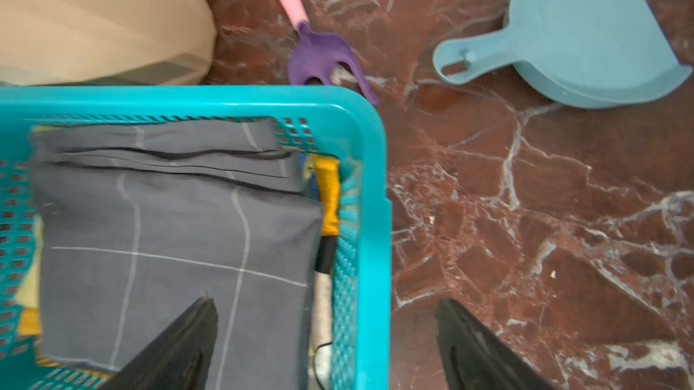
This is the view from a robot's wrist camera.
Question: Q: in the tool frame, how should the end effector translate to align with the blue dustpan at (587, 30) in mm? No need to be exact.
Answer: 234 mm to the right and 83 mm up

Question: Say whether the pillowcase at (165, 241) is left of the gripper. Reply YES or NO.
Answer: YES

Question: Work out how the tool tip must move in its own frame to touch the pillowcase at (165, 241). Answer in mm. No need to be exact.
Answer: 132 mm to the left, 59 mm down and 96 mm forward

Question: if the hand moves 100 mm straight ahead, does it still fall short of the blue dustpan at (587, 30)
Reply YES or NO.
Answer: YES

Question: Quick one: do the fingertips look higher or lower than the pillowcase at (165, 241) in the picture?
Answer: lower

